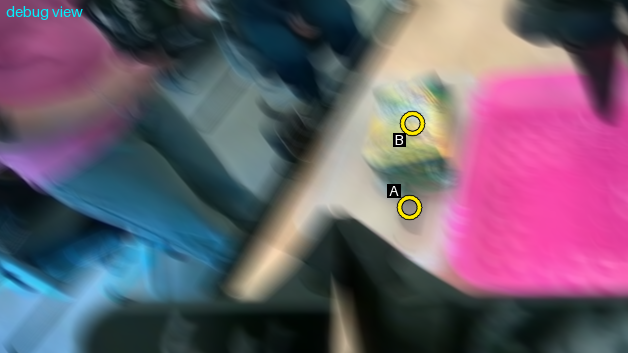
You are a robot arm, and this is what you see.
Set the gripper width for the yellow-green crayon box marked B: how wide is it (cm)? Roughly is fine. 7
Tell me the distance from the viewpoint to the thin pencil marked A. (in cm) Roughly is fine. 30
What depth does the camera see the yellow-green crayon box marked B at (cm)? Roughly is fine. 31
